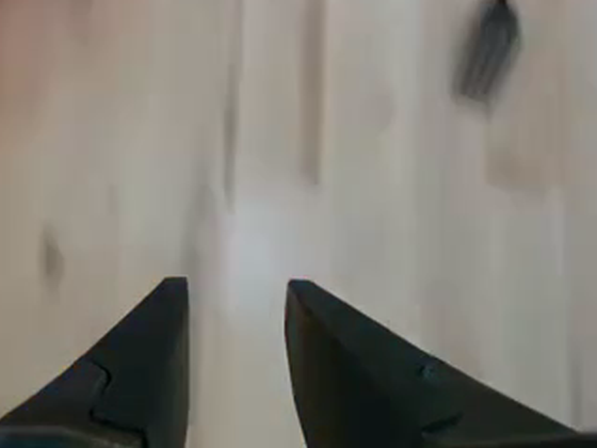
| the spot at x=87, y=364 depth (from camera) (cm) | 6.9 |
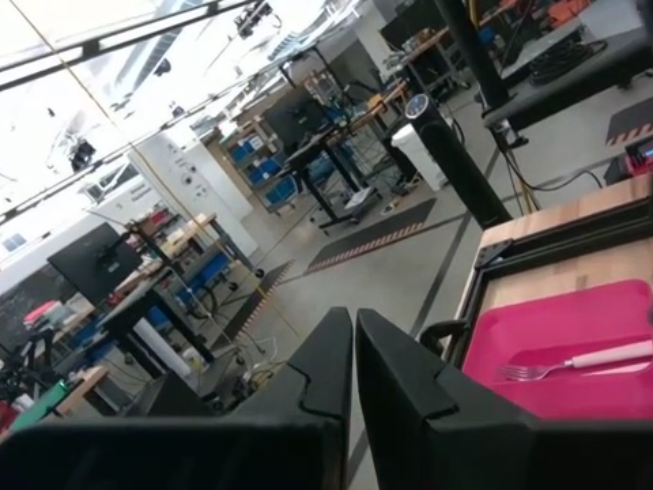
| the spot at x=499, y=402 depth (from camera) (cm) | 6.3 |
